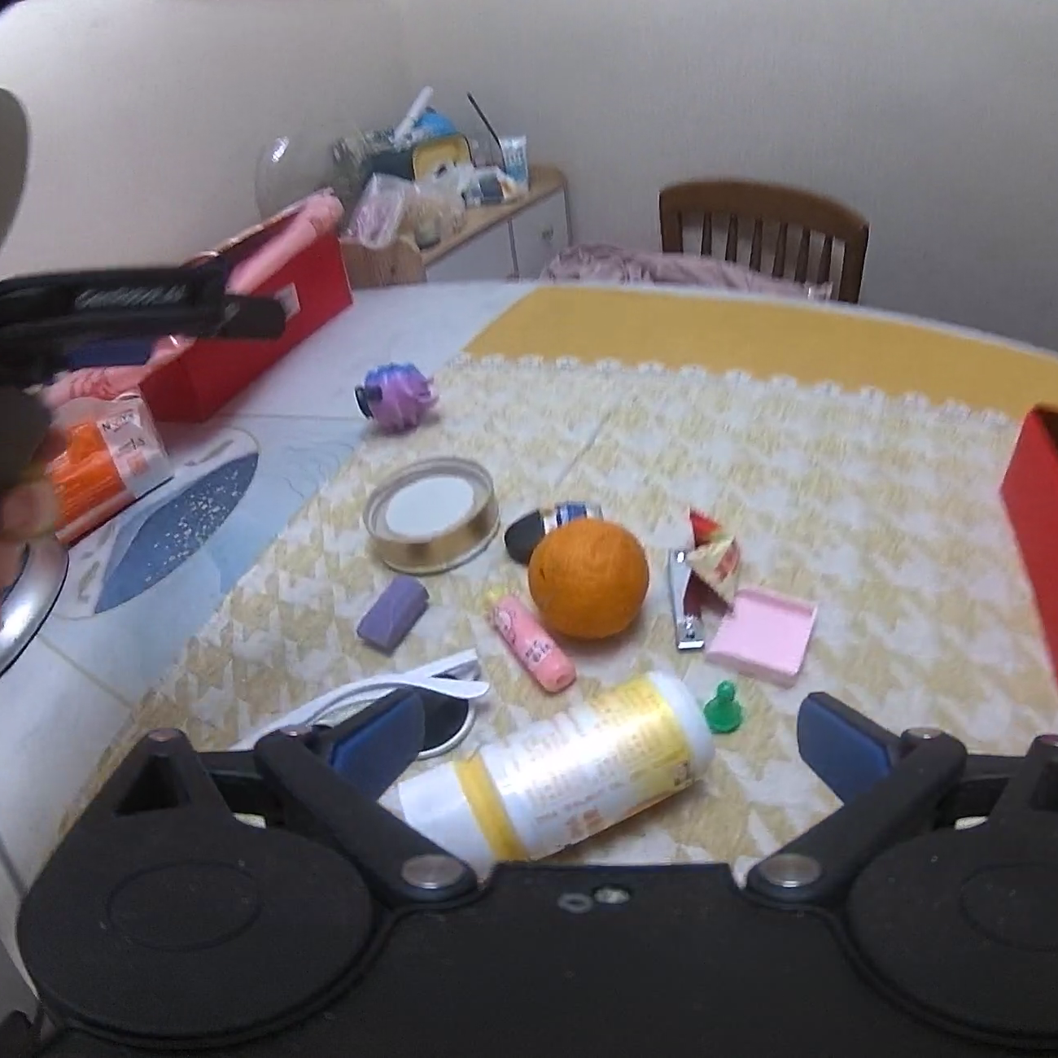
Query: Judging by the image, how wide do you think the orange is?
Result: 5.3 centimeters
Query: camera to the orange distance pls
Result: 24.9 centimeters
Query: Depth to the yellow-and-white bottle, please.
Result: 18.6 centimeters
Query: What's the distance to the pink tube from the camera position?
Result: 26.1 centimeters
